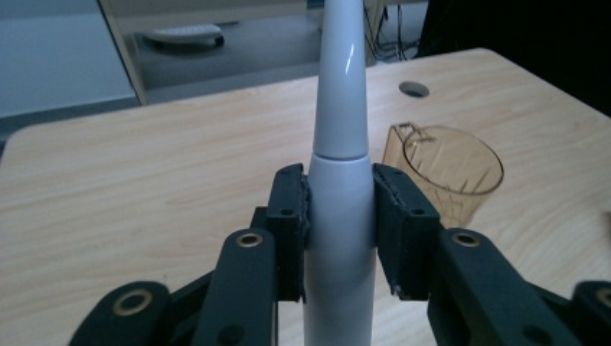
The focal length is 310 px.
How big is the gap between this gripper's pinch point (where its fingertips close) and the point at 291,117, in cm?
32.8

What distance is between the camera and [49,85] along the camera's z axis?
1.140 metres

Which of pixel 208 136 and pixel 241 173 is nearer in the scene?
pixel 241 173

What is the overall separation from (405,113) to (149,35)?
5.381 ft

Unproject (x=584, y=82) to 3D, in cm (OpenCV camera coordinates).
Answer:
(91.4, -29.7, 101.9)

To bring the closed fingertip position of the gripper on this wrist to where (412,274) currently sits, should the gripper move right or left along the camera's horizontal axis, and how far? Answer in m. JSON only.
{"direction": "right", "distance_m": 0.018}

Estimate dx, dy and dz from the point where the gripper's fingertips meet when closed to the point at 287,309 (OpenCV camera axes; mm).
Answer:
(-25, 103, 141)

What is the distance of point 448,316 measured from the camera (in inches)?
2.70

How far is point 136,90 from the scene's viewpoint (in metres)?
1.278

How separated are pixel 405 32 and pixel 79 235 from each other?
179.7 centimetres

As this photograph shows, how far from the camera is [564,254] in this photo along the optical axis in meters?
0.306

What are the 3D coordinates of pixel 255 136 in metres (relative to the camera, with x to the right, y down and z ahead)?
(-0.064, -0.047, 0.398)

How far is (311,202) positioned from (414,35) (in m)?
1.881

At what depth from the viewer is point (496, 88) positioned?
51.8cm

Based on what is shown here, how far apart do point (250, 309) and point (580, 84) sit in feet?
4.522

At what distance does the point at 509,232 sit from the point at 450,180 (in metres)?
0.097

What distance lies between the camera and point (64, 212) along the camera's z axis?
304 mm

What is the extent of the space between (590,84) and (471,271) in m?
1.329

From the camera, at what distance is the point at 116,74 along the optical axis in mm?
1205

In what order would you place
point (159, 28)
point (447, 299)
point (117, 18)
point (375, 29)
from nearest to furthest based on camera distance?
point (447, 299), point (117, 18), point (159, 28), point (375, 29)

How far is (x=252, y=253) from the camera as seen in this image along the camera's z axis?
2.60 inches

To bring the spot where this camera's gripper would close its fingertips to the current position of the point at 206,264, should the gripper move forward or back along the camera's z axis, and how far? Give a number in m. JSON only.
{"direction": "forward", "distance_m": 0.163}

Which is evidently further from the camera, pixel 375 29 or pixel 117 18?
pixel 375 29

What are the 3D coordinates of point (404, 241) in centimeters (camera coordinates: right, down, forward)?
(2.4, 1.7, 7.7)

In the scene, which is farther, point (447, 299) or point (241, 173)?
point (241, 173)

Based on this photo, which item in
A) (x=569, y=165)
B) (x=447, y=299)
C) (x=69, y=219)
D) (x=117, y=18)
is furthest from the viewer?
(x=117, y=18)

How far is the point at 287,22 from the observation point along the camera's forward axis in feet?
6.627
